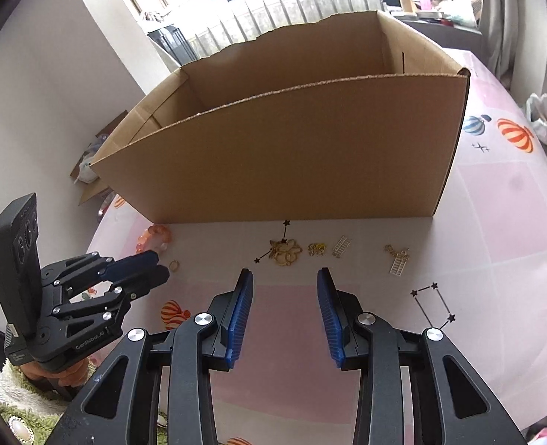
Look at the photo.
How long would a straight line from the surface at 469,149 to the surface at 413,338 be? Give it in centimeters. Round it. Leave out the unit.
19
What's the distance from my viewpoint to the surface at 290,33? Give it in centimeters. Round it. Leave out the unit.
21
In terms of distance from the camera, does the surface at 300,157 exceed the surface at 404,123?
Yep.
Of the surface at 413,338 and the surface at 453,250, which one is farther from the camera?
surface at 453,250
